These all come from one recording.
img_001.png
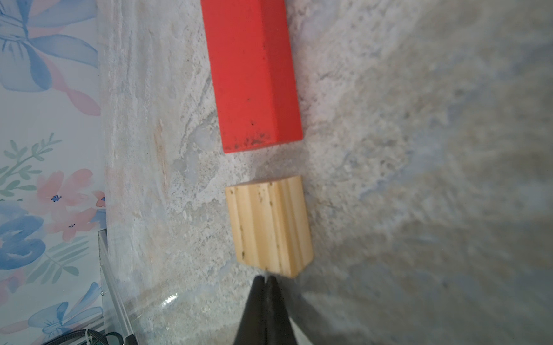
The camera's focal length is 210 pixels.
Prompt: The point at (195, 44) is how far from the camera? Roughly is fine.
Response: The point at (195, 44) is at a depth of 11cm.

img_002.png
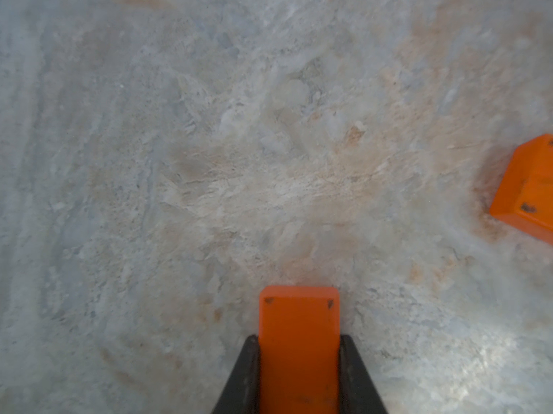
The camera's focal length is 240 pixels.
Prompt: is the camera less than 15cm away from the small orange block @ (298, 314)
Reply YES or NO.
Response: YES.

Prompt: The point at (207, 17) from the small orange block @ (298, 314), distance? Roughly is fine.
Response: The distance from the point at (207, 17) to the small orange block @ (298, 314) is 13cm.

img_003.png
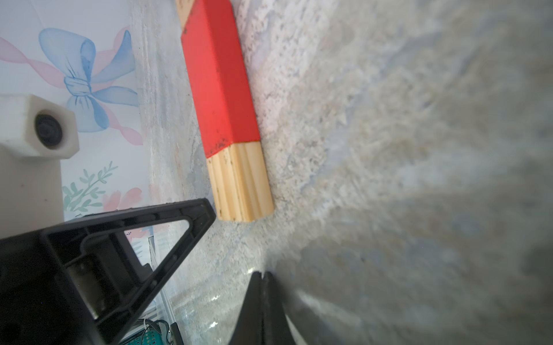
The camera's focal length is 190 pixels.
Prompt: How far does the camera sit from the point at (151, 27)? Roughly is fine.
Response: Along the camera's viewing axis, the point at (151, 27) is 19cm out.

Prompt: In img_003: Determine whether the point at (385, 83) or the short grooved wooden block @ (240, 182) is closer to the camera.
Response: Of the point at (385, 83) and the short grooved wooden block @ (240, 182), nearest the camera position is the point at (385, 83).

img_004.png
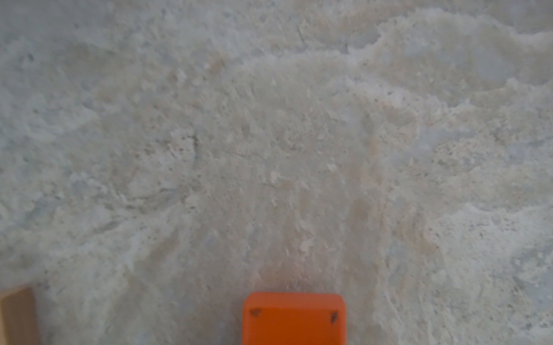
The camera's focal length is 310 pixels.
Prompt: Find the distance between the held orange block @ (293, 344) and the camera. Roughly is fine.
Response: The distance between the lens and the held orange block @ (293, 344) is 8cm.

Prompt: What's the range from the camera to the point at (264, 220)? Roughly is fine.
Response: The depth of the point at (264, 220) is 10cm.

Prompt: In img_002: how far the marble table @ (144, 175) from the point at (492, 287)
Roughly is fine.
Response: In the real scene, the marble table @ (144, 175) and the point at (492, 287) are separated by 16cm, point to point.

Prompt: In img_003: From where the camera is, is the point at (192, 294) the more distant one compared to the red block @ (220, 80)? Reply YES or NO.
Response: YES.

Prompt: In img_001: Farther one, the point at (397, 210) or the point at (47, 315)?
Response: Depth comparison of the point at (397, 210) and the point at (47, 315): the farther is the point at (47, 315).

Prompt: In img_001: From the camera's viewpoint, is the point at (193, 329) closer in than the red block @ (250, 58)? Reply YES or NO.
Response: NO.

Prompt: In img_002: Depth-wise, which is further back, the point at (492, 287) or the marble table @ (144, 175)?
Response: Depth comparison of the point at (492, 287) and the marble table @ (144, 175): the farther is the marble table @ (144, 175).

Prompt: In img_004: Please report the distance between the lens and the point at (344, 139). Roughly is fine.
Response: Looking through the camera, the point at (344, 139) is about 11cm away.

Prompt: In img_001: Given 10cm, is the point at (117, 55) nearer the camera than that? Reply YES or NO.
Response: NO.

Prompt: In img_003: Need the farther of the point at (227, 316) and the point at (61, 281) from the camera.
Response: Comparing how far the point at (227, 316) and the point at (61, 281) are from the camera, the farther is the point at (227, 316).

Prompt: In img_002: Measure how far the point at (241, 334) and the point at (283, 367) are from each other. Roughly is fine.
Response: Going straight from the point at (241, 334) to the point at (283, 367) covers 3cm.

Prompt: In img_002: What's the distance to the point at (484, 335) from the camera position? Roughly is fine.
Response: The point at (484, 335) sits 9cm from the camera.

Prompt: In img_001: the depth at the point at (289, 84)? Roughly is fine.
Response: By my estimate, the point at (289, 84) is 7cm from the camera.

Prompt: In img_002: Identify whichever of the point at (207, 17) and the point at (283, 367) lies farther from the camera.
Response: In terms of distance to the camera, between the point at (207, 17) and the point at (283, 367) the larger belongs to the point at (207, 17).

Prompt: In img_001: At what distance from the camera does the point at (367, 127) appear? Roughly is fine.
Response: By my estimate, the point at (367, 127) is 6cm from the camera.

